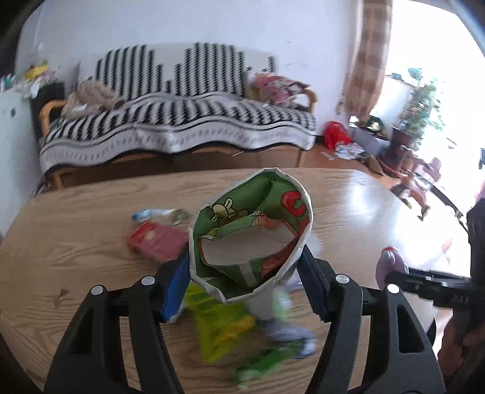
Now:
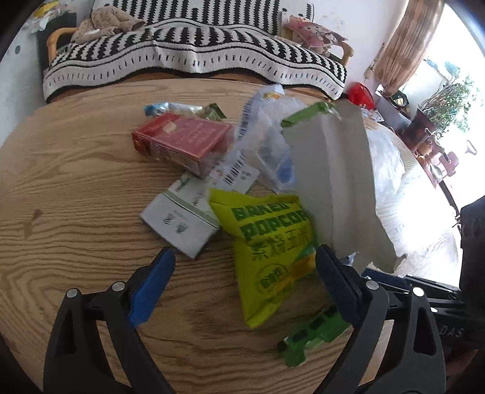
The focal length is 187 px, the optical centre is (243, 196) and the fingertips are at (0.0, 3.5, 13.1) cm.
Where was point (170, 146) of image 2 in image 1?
[152, 253]
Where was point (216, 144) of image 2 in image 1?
[180, 248]
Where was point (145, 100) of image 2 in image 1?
[131, 202]
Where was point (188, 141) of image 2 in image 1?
[164, 248]
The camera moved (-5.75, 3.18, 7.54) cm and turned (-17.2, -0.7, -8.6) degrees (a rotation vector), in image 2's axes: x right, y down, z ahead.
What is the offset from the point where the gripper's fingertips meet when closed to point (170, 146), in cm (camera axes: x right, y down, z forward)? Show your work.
Same point in image 1: (152, 253)
Lens distortion: too large to triangulate
Depth by eye ≈ 14.9 cm
Right of the camera ≈ -6.3 cm
Down from the camera ≈ -4.3 cm
Offset = (right, down, depth) - fingertips = (-6.3, -4.3, 14.9) - (0.0, 3.5, 13.1) = (-6.3, -7.8, 1.8) cm
Between the fingers? no
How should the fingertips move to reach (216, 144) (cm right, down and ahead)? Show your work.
Same point in image 1: (180, 248)
Lens distortion: too large to triangulate
Depth by eye ≈ 15.7 cm
Right of the camera = (x - centre x) · depth / focal length = (216 - 243) · 15.7 / 187 = -2.3 cm
Down from the camera = (y - centre y) · depth / focal length = (144 - 196) · 15.7 / 187 = -4.4 cm
Offset = (right, down, depth) - fingertips = (-2.3, -4.4, 15.7) - (0.0, 3.5, 13.1) = (-2.3, -7.9, 2.6) cm
Between the fingers? no
